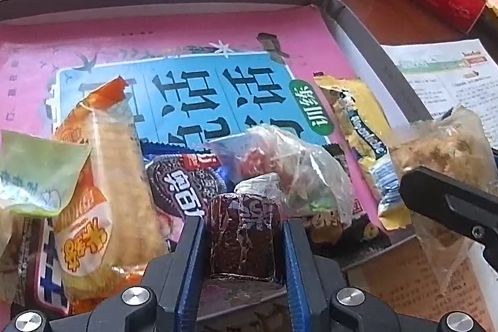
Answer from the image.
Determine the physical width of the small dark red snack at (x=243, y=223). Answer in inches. 0.8in.
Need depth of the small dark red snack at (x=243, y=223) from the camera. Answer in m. 0.108m.
